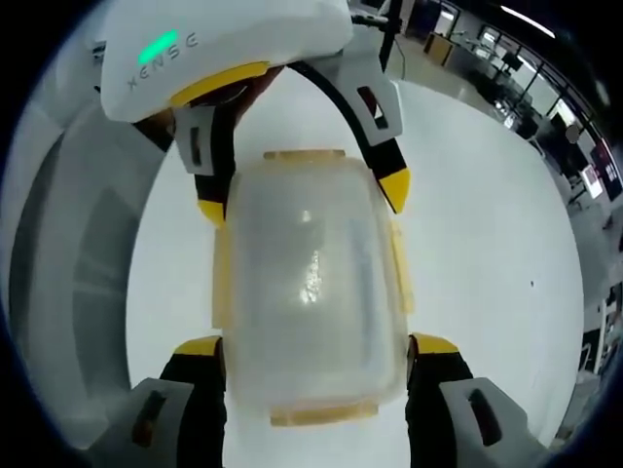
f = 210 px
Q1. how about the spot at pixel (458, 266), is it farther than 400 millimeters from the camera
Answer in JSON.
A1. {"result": false}

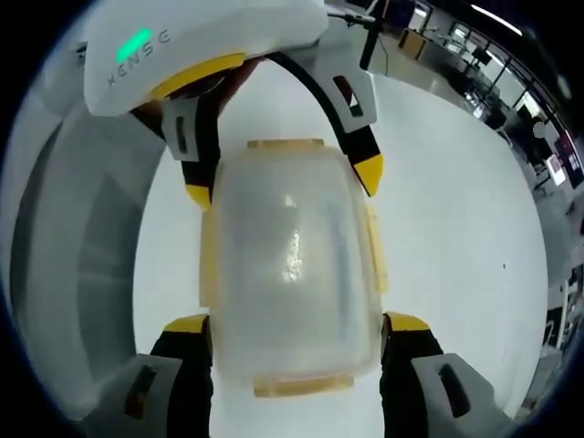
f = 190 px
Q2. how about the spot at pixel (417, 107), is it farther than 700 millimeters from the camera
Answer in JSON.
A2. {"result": false}

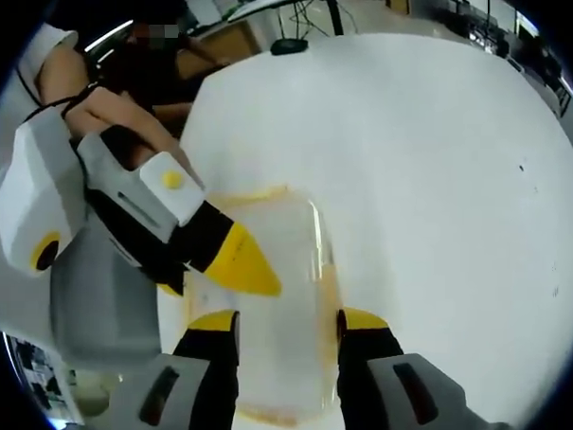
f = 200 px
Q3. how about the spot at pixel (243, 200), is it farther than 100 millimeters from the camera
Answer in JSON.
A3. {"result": true}

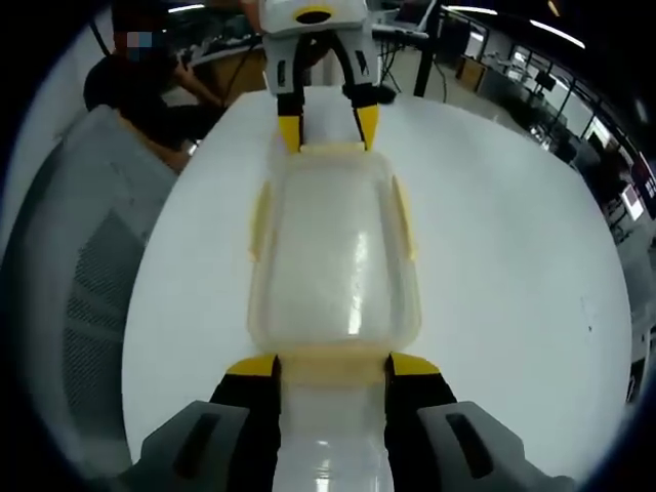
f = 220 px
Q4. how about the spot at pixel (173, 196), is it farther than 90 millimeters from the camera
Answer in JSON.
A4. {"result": true}

